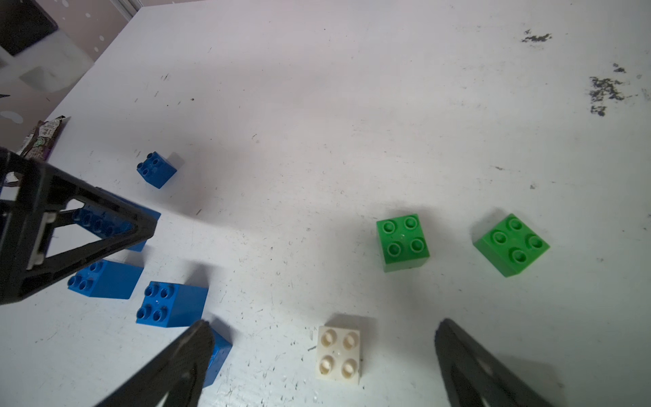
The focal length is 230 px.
<question>How far must the fingertips go to be at the blue lego brick near (173, 303)? Answer in millimetres. Tell me briefly.</question>
<answer>Right now, the blue lego brick near (173, 303) is 159 mm from the gripper tips.</answer>
